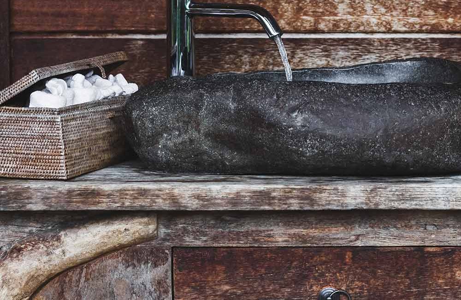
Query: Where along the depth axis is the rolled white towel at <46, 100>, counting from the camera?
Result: approx. 1.46 m
